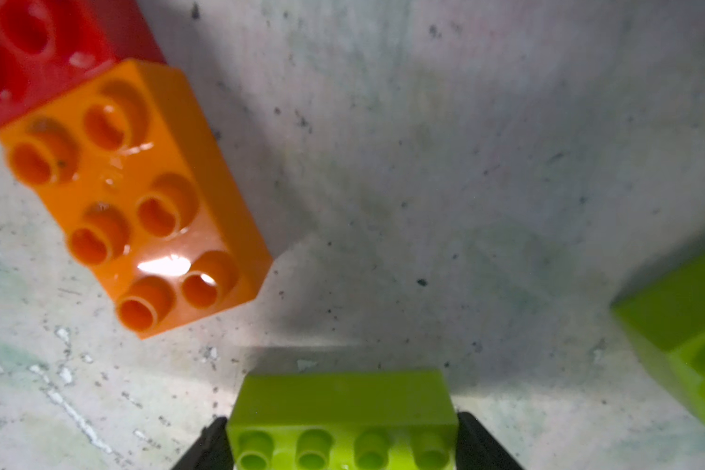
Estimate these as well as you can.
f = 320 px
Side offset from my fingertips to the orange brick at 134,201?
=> left 4.1 cm
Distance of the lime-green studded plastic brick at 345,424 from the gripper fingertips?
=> 1.1 cm
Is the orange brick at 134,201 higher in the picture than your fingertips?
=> yes
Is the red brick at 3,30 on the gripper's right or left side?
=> left
